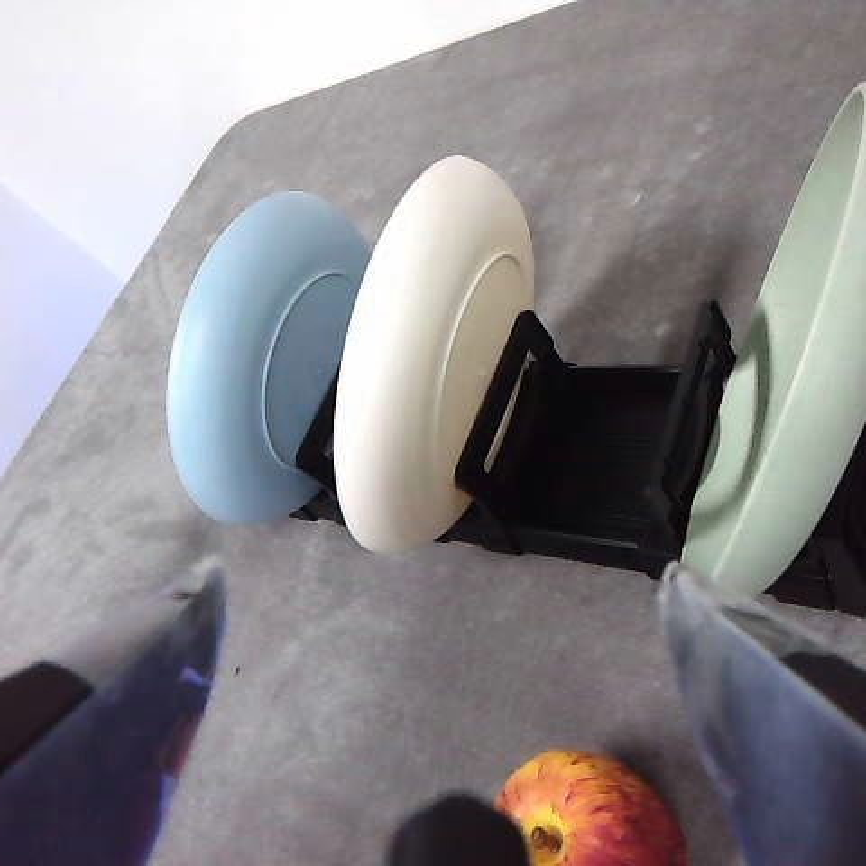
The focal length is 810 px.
**If this photo were mirrored left to right, would the apple located at (587, 814) end up on the left half?
a: yes
b: no**
a

**If a tool sits on the left side of the apple located at (587, 814) in the camera's view and pushes it sideways, will the apple located at (587, 814) move away from the gripper?
a: no
b: yes**
b

